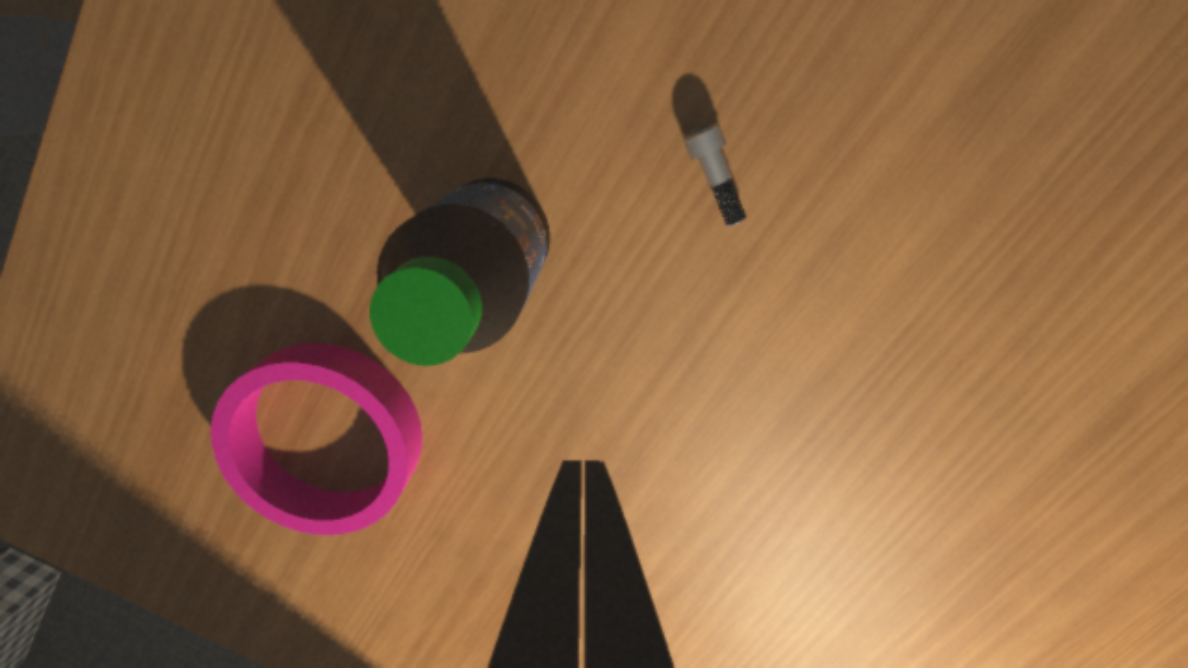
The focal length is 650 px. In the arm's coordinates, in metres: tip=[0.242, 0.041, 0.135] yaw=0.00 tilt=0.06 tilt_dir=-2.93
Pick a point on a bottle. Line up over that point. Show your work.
Bottle: at (459, 271)
Spot straight below the gripper: (606, 277)
Gap right in the image: about -0.040 m
Gap up in the image: about 0.029 m
Image right, in the arm's axes = (cos(yaw), sin(yaw)) = (cos(0.00), sin(0.00)) = (1.000, 0.000)
Image up, in the arm's axes = (-sin(yaw), cos(yaw)) = (0.000, 1.000)
Move = gap right * image right + gap up * image up = -0.040 * (1.000, 0.000) + 0.029 * (0.000, 1.000) = (-0.040, 0.029) m
Goal = tip + move = (0.242, 0.041) + (-0.040, 0.029) = (0.202, 0.070) m
Length of the move = sqrt((-0.040)^2 + 0.029^2) = 0.049 m
Lined up before moving (within 0.02 m)? 0.049 >= 0.02, so no
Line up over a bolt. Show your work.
Bolt: at (715, 169)
Spot straight below the gripper: (606, 277)
Gap right in the image: about 0.044 m
Gap up in the image: about 0.050 m
Image right, in the arm's axes = (cos(yaw), sin(yaw)) = (cos(0.00), sin(0.00)) = (1.000, 0.000)
Image up, in the arm's axes = (-sin(yaw), cos(yaw)) = (0.000, 1.000)
Move = gap right * image right + gap up * image up = 0.044 * (1.000, 0.000) + 0.050 * (0.000, 1.000) = (0.044, 0.050) m
Goal = tip + move = (0.242, 0.041) + (0.044, 0.050) = (0.286, 0.091) m
Length of the move = sqrt(0.044^2 + 0.050^2) = 0.067 m
Lined up before moving (within 0.02 m)? 0.067 >= 0.02, so no
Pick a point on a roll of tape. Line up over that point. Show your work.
Roll of tape: at (283, 487)
Spot straight below the gripper: (606, 277)
Gap right in the image: about -0.161 m
Gap up in the image: about -0.112 m
Image right, in the arm's axes = (cos(yaw), sin(yaw)) = (cos(0.00), sin(0.00)) = (1.000, 0.000)
Image up, in the arm's axes = (-sin(yaw), cos(yaw)) = (0.000, 1.000)
Move = gap right * image right + gap up * image up = -0.161 * (1.000, 0.000) + (-0.112) * (0.000, 1.000) = (-0.161, -0.112) m
Goal = tip + move = (0.242, 0.041) + (-0.161, -0.112) = (0.081, -0.071) m
Length of the move = sqrt((-0.161)^2 + (-0.112)^2) = 0.196 m
Lined up before moving (within 0.02 m)? 0.196 >= 0.02, so no
